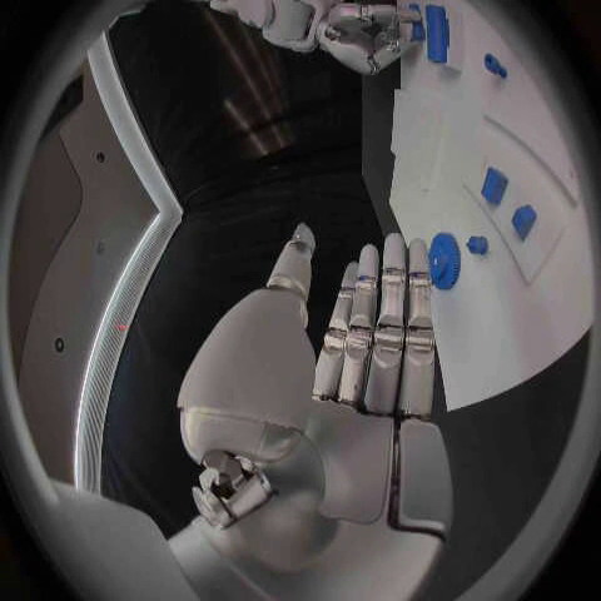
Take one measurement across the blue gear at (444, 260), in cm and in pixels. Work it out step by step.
Physical span: about 5.8 cm
Opposite edges: (444, 233), (444, 289)
Apparent span = 289 - 233 = 56 px
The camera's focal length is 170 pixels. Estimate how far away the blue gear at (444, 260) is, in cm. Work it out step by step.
Depth = focal length * physical span / apparent span = 170 * 5.8 / 56 = 17.6 cm
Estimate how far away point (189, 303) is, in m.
1.001
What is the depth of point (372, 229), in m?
0.935
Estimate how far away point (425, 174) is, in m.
0.186
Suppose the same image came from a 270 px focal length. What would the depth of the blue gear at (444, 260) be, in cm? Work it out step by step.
Depth = focal length * physical span / apparent span = 270 * 5.8 / 56 = 28.0 cm
